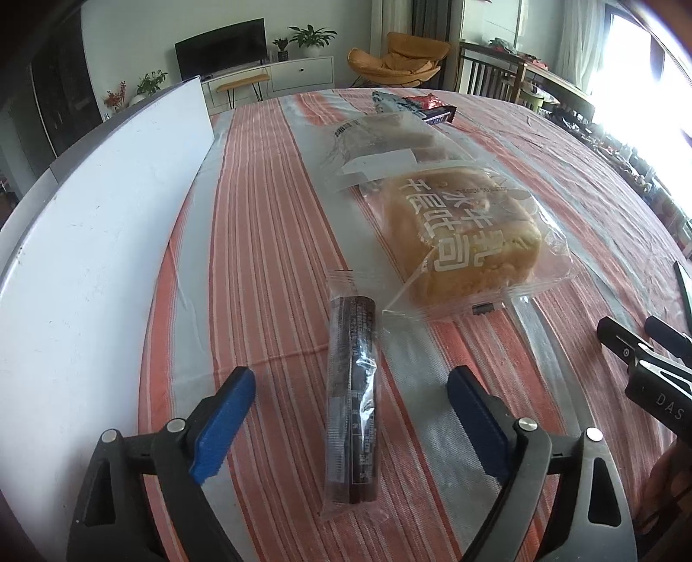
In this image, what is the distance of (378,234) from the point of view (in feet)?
0.541

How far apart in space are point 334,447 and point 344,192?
17.1 cm

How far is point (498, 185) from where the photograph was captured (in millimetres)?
122

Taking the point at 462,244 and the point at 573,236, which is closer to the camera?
the point at 462,244

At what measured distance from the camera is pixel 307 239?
6.42 inches

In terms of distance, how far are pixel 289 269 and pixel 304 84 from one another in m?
2.672

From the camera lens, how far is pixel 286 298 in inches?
5.47

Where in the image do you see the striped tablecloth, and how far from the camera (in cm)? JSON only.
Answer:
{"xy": [260, 242], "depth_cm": 16.3}

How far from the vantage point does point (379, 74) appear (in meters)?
1.310

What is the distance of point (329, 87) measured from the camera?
6.516 ft

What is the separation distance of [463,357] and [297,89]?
8.970 ft

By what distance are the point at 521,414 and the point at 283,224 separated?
0.182 metres

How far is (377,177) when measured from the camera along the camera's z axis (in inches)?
5.04

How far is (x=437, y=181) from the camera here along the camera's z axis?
12.5cm

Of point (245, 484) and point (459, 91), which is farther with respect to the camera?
point (459, 91)

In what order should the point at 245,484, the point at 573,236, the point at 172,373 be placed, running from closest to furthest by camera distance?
the point at 245,484 < the point at 172,373 < the point at 573,236

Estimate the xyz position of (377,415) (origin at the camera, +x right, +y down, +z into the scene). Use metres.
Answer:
(0.012, 0.048, 0.101)

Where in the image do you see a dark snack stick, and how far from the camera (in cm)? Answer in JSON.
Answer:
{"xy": [353, 402], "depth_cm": 9.6}

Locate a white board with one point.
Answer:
(87, 259)

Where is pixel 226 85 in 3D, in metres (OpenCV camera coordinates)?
(-1.075, -1.856, 1.590)

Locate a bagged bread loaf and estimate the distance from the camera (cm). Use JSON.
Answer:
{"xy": [463, 233], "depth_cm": 9.9}
